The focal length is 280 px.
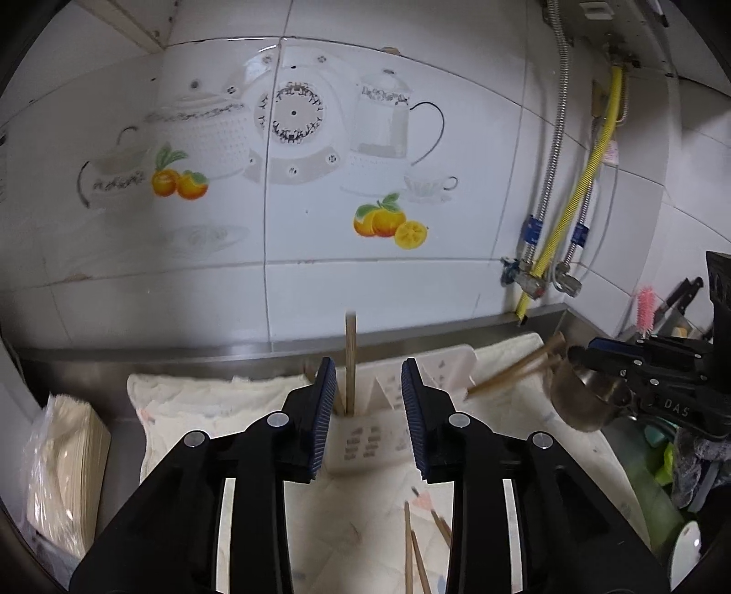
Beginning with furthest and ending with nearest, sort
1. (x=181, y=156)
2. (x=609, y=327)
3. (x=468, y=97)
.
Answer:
1. (x=609, y=327)
2. (x=468, y=97)
3. (x=181, y=156)

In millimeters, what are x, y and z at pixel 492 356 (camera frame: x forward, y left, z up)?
(480, -232, -113)

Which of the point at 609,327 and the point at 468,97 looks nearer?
the point at 468,97

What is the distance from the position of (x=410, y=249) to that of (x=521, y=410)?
35.0 centimetres

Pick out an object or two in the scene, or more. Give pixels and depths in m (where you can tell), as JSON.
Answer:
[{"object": "brown chopstick", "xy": [350, 360]}, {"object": "cream plastic utensil holder", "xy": [365, 438], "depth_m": 0.260}]

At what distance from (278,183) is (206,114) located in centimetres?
10.9

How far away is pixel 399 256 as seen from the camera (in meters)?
0.355

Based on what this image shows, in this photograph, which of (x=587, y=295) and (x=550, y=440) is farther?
(x=587, y=295)

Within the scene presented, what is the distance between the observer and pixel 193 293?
0.281 m

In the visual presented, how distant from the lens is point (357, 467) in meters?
0.298

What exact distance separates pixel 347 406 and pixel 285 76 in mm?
315

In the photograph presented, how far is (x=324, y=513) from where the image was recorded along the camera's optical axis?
25.1 cm

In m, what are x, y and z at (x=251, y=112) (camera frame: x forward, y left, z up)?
(0.213, 0.112, 0.177)

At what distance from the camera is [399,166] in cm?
29.4

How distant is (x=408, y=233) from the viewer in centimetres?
34.2

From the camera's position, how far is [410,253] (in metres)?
0.358

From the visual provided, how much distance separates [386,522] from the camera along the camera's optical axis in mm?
249

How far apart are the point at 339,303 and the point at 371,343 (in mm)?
72
